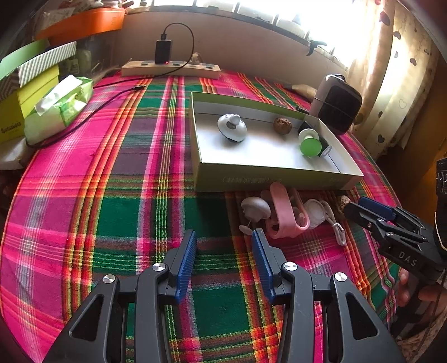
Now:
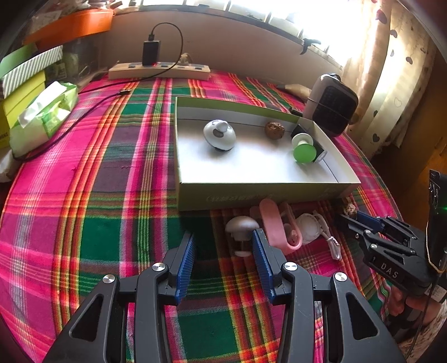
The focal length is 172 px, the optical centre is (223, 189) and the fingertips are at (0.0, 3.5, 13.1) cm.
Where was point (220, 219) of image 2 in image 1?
[234, 200]
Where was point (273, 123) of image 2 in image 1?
[281, 119]
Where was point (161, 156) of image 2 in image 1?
[178, 145]
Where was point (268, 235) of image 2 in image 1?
[278, 215]
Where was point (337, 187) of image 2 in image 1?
[341, 178]
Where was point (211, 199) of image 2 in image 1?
[226, 180]
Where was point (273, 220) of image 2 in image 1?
[282, 201]
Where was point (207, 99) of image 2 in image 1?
[220, 95]
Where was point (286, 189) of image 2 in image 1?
[294, 175]
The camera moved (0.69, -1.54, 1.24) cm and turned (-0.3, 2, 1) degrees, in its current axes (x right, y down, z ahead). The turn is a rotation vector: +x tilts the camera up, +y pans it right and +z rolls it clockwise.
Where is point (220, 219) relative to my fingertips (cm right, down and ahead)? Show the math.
Match in image 1: (234, 200)
Lens distortion: small
With the camera's turn undone = (234, 200) rotated by (0.3, -2, -1) degrees = (228, 199)
Disparity in y = 199 - 219 = -20 px
Pixels from centre = 199 - 189 = 10 px
Depth = (focal length * move down - pixels from centre * move ahead) / disparity = (172 * (-1.54) - 10 * 1.24) / (-20) = (-264.88 - 12.4) / (-20) = -277.28 / (-20) = 13.9 cm
Right of the camera = (x - centre x) * depth / focal length = (220 - 223) * 13.9 / 172 = -0.2 cm
Down from the camera = (y - centre y) * depth / focal length = (219 - 189) * 13.9 / 172 = 2.4 cm
Offset = (right, down, depth) - fingertips = (-0.2, 2.4, 13.9) - (0.0, 3.5, 13.1) = (-0.2, -1.1, 0.8) cm
Between the fingers? maybe
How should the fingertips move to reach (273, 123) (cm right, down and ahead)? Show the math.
Match in image 1: (281, 119)
Lens distortion: too large to triangulate
Estimated depth: about 23.0 cm
Right of the camera: about 7.3 cm
Down from the camera: about -9.6 cm
Offset = (right, down, depth) - fingertips = (7.3, -9.6, 23.0) - (0.0, 3.5, 13.1) = (7.3, -13.1, 9.9) cm
Between the fingers? no
